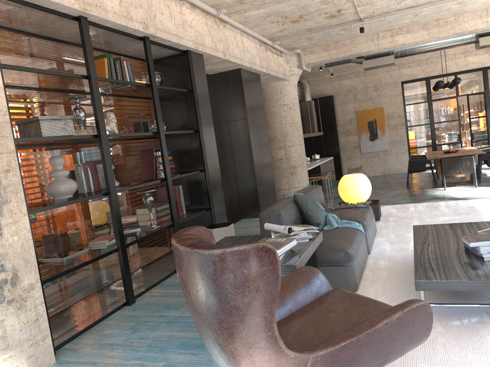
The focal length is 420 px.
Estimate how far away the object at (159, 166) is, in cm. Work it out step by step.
Edges: (157, 150), (161, 178)
Actual size ≈ 31.9 cm
Size in pixels = √((161 - 157)² + (178 - 150)²) = 28 px
Distance = focal length · actual size / size in pixels = 420 · 31.9 / 28 = 478.5 cm
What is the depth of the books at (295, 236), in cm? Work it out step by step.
Edges: (271, 235), (312, 236)
Actual size ≈ 30.0 cm
Size in pixels = √((312 - 271)² + (236 - 235)²) = 41 px
Distance = focal length · actual size / size in pixels = 420 · 30.0 / 41 = 307.3 cm
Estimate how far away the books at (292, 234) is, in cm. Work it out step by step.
Edges: (271, 234), (306, 231)
Actual size ≈ 25.7 cm
Size in pixels = √((306 - 271)² + (234 - 231)²) = 35 px
Distance = focal length · actual size / size in pixels = 420 · 25.7 / 35 = 308.4 cm
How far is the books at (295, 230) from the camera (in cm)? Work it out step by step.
Edges: (264, 228), (319, 231)
Actual size ≈ 41.1 cm
Size in pixels = √((319 - 264)² + (231 - 228)²) = 55 px
Distance = focal length · actual size / size in pixels = 420 · 41.1 / 55 = 313.9 cm
